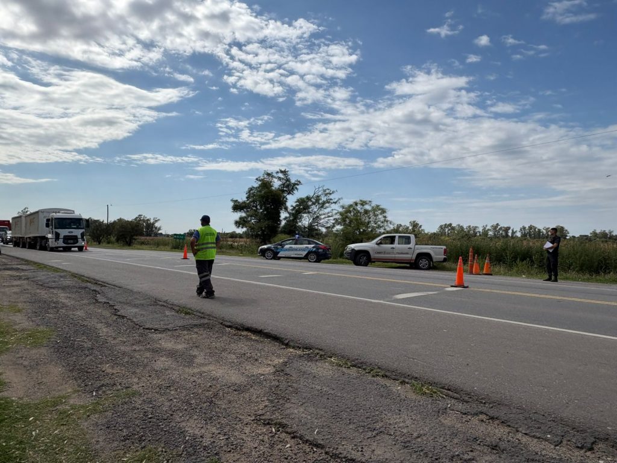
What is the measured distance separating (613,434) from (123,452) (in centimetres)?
366

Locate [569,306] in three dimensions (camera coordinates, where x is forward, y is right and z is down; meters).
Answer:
(9.53, 5.38, 1.55)

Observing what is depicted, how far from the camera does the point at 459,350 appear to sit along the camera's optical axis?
584cm

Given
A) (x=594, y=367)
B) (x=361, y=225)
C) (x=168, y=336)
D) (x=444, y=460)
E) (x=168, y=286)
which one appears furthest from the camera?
(x=361, y=225)

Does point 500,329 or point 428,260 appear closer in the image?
point 500,329

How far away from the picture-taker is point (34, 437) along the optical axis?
11.0ft

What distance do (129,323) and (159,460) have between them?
4755 millimetres

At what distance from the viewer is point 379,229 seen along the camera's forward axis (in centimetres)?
3278

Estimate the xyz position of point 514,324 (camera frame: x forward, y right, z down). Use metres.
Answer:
(7.52, 3.36, 1.51)

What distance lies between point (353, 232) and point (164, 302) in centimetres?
2287

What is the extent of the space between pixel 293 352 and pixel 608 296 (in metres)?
9.56

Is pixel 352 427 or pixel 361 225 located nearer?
pixel 352 427

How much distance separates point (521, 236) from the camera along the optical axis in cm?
2791

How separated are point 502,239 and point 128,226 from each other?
46773 millimetres

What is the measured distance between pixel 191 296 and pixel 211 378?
5.91m

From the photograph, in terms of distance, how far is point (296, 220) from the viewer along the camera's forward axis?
54.7 meters

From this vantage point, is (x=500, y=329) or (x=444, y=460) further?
(x=500, y=329)

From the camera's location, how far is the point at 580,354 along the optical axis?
18.9ft

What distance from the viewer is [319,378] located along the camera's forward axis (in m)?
4.77

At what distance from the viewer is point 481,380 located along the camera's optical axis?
4727 mm

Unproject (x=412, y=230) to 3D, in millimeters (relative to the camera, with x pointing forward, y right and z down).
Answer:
(34031, 7667, -67)

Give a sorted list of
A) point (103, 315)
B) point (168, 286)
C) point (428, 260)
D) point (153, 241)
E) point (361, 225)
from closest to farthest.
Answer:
point (103, 315) → point (168, 286) → point (428, 260) → point (361, 225) → point (153, 241)

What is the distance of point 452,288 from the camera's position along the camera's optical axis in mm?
12320
